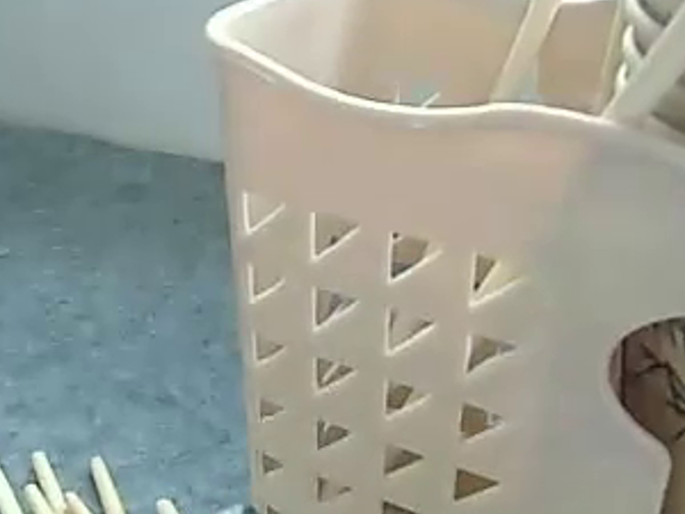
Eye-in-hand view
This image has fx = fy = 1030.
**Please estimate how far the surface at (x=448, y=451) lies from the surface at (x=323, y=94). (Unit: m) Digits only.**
0.072

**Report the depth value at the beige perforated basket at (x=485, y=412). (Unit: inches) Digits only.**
7.5

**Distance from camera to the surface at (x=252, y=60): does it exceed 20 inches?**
No

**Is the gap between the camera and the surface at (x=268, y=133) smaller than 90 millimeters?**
No

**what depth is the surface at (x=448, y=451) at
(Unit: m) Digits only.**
0.196

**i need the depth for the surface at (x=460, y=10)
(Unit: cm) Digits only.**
23.0

